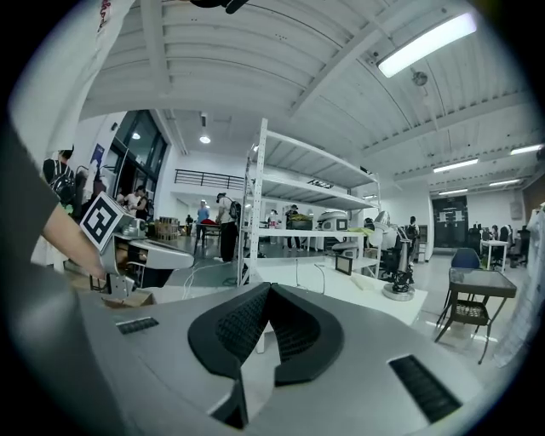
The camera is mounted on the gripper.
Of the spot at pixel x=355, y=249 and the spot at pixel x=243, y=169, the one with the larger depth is the spot at pixel x=243, y=169.
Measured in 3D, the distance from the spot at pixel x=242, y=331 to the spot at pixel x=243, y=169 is 7.3 metres.
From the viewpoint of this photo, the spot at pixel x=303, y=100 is 1.3 metres away.
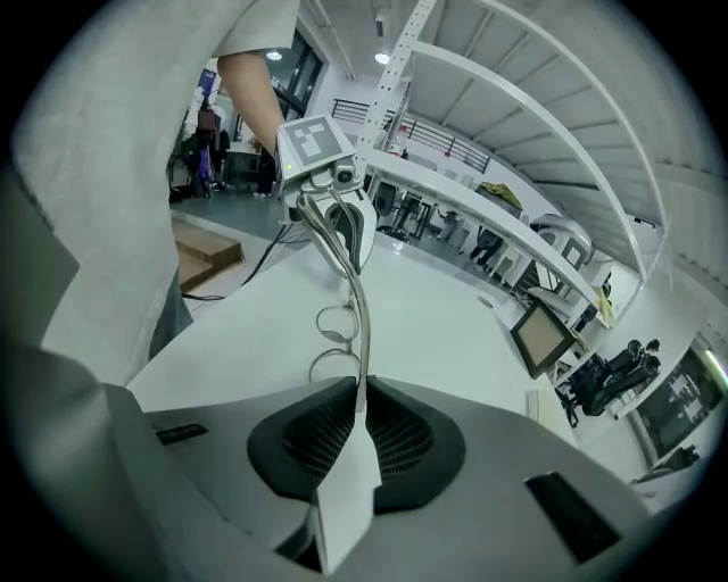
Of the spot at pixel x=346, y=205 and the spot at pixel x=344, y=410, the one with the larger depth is the spot at pixel x=346, y=205.
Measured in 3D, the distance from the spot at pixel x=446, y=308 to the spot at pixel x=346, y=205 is 0.3 metres.
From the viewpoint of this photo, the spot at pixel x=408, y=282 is 0.4 metres away.
